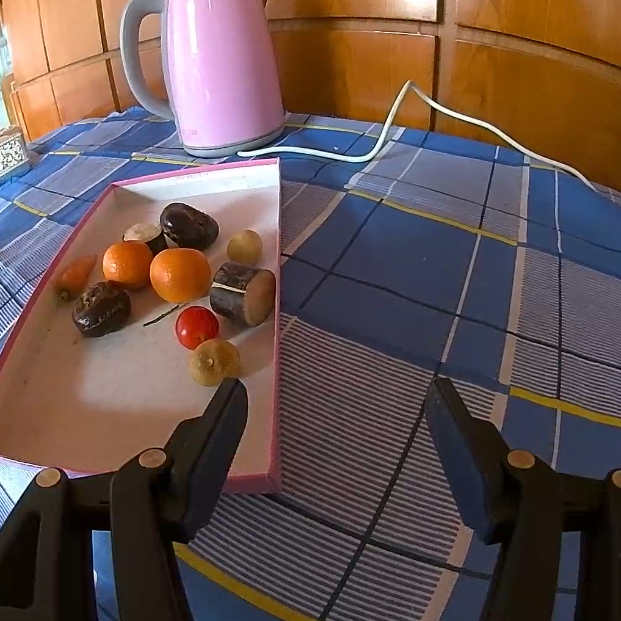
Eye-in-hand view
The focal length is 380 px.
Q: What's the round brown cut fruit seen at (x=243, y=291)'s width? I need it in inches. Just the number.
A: 1.5
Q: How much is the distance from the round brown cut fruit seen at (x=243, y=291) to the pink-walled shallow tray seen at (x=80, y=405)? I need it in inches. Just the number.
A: 4.9
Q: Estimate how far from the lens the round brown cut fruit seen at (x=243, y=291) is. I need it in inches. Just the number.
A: 8.0
